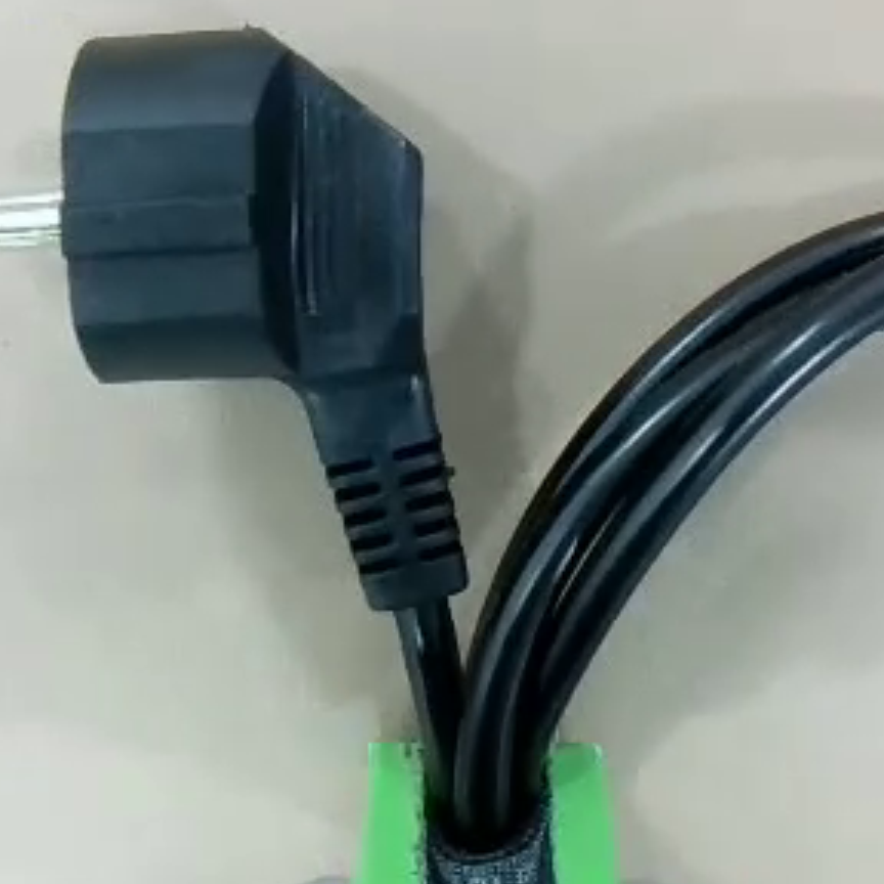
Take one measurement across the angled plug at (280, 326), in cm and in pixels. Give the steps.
True span ≈ 3.5 cm
Edges: (81, 348), (423, 311)
Span in pixels = √((423 - 81)² + (348 - 311)²) = 344 px
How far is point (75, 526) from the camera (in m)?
0.140
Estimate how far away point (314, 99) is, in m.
0.099
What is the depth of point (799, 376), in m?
0.118
